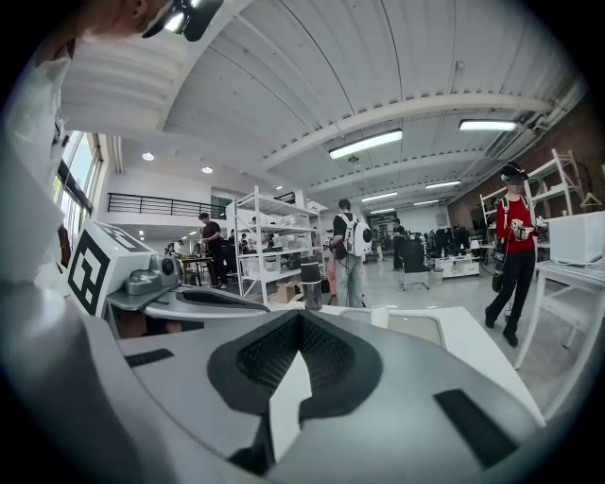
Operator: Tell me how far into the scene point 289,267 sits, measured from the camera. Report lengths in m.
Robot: 2.724 metres.
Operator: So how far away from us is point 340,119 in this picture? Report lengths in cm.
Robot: 179.0 centimetres.
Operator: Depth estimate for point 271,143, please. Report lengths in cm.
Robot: 228.0 centimetres.
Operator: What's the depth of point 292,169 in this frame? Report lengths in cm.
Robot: 329.9 centimetres.
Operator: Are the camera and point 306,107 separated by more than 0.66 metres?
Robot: Yep.
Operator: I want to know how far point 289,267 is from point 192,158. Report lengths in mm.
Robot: 6157 millimetres.
